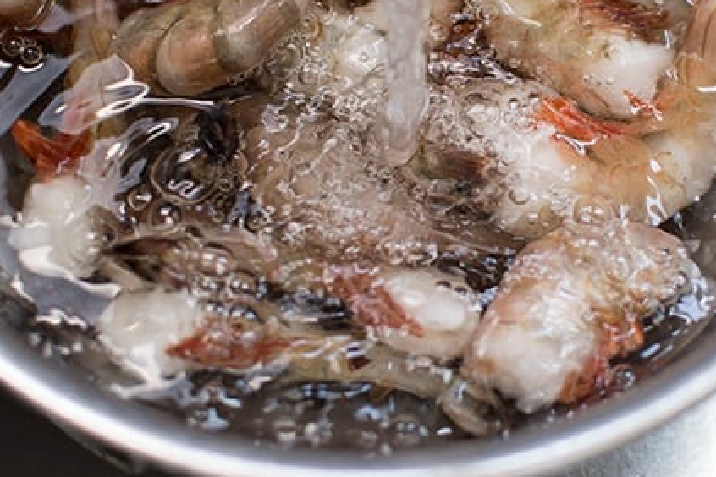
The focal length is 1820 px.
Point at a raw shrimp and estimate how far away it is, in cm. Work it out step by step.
Pixel: (259, 350)
Endpoints: (100, 323), (490, 401)
Span in the image = √((490 − 100)² + (401 − 323)²) = 398 px
True span ≈ 8.8 cm
Distance = focal length × true span ÷ span in the image = 1820 × 8.8 ÷ 398 = 40.2 cm
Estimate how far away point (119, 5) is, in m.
0.458
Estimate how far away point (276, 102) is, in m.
0.445
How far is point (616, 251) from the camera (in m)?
0.416
